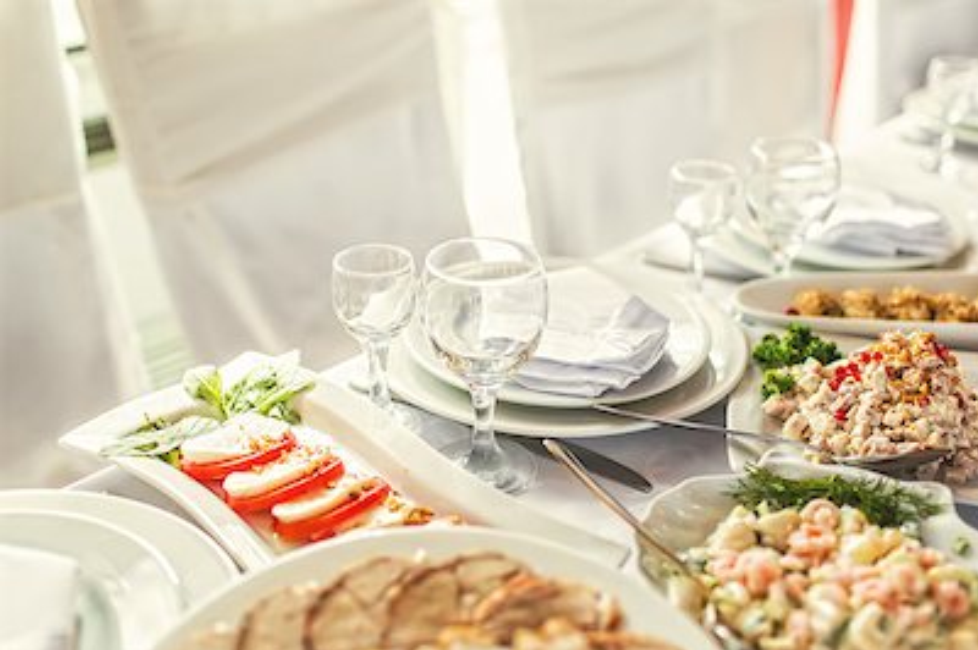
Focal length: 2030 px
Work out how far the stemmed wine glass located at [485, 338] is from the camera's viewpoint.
130.5 cm
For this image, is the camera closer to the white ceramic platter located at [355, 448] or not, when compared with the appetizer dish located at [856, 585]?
no
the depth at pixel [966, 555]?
122.3 cm
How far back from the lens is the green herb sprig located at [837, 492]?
127.3 cm
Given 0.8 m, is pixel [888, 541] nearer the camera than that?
no
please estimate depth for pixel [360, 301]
138.8 cm
